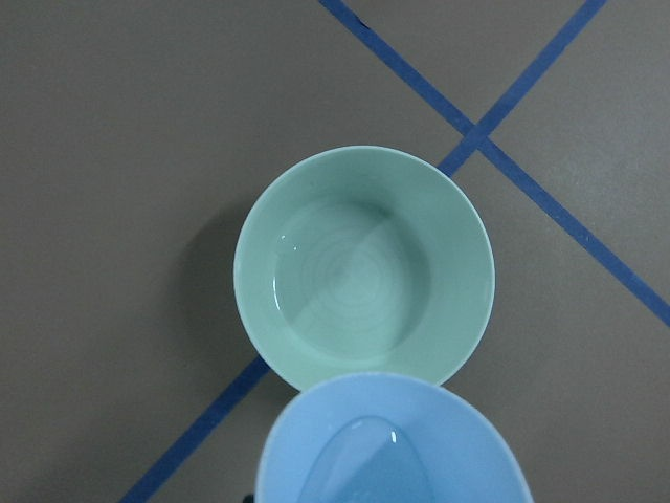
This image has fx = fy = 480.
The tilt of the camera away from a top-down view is 9 deg.
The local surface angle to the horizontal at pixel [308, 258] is 4 deg.
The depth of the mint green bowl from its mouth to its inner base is 41 mm.
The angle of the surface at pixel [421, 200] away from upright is 22 deg.
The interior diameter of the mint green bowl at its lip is 112 mm.
